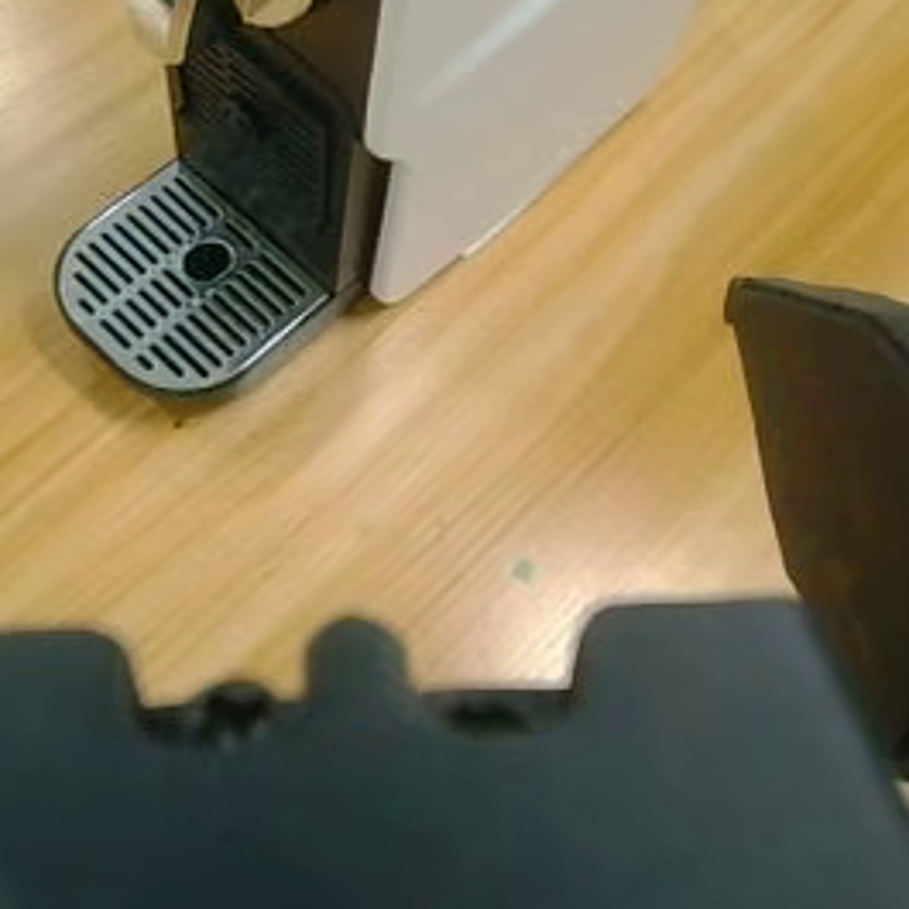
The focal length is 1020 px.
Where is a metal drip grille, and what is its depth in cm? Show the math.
Position in the image: (169, 279)
Endpoints: (110, 361), (246, 225)
Apparent size = √((246 − 110)² + (361 − 225)²) = 192 px
Real size ≈ 7.2 cm
Depth = focal length × real size ÷ apparent size = 1020 × 7.2 ÷ 192 = 38.2 cm
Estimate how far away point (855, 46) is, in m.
0.47
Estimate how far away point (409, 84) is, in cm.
26.9
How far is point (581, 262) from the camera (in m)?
0.41
